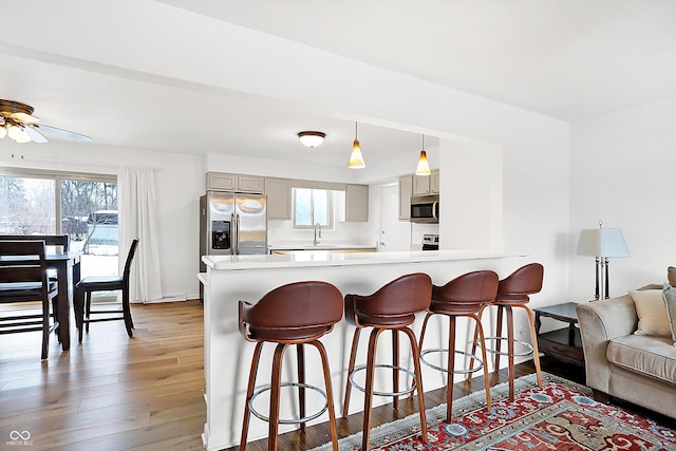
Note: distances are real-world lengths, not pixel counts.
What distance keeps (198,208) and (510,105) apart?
186 inches

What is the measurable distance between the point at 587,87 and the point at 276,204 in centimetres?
440

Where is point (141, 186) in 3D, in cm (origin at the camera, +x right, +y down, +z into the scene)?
(-296, -59, 537)

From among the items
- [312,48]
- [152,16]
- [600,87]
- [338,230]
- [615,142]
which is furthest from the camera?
[338,230]

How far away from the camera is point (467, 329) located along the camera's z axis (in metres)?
2.88

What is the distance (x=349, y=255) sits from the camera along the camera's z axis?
2502 millimetres

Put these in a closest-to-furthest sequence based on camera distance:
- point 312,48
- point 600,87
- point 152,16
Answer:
point 152,16 < point 312,48 < point 600,87

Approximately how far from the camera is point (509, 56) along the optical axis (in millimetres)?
2227

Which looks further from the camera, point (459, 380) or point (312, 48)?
point (459, 380)

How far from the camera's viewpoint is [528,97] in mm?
2922

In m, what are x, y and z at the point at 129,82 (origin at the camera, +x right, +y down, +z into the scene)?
(-1.65, -1.13, 2.84)

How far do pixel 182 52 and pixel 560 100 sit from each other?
2898 millimetres

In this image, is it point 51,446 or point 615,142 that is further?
point 615,142

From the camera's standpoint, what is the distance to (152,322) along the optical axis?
14.3ft

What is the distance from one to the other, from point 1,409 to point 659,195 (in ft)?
16.8

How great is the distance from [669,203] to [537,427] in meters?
2.21

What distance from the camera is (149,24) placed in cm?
167

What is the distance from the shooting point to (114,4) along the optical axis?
5.24 ft

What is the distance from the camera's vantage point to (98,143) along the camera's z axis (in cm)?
500

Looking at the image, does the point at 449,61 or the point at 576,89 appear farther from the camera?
the point at 576,89

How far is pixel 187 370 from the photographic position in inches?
116

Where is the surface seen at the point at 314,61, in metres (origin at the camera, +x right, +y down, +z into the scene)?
(-0.14, -0.97, 2.12)

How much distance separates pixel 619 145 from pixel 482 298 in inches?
88.4
